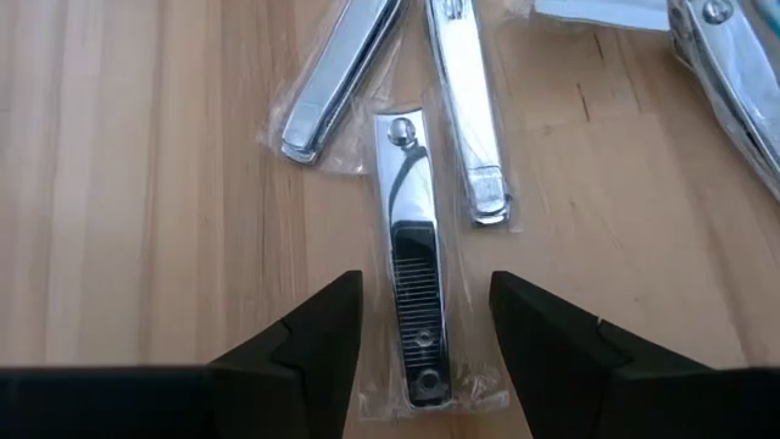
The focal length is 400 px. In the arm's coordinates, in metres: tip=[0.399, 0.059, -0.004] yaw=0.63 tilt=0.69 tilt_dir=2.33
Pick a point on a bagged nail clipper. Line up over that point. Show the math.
Bagged nail clipper: pixel (412, 274)
Where the gripper would land: (429, 292)
Error right in the picture: about -0.005 m
Error up in the picture: about 0.004 m
Picture right, in the arm's axes = (cos(yaw), sin(yaw)) = (cos(0.63), sin(0.63)) = (0.808, 0.589)
Picture up, in the arm's axes = (-sin(yaw), cos(yaw)) = (-0.589, 0.808)
Move = error right * picture right + error up * picture up = -0.005 * (0.808, 0.589) + 0.004 * (-0.589, 0.808) = (-0.006, 0.000) m
Goal = tip + move = (0.399, 0.059) + (-0.006, 0.000) = (0.393, 0.059) m
Length of the move = sqrt((-0.006)^2 + 0.000^2) = 0.006 m
Lined up to begin with (within 0.02 m)? 0.006 < 0.02, so yes
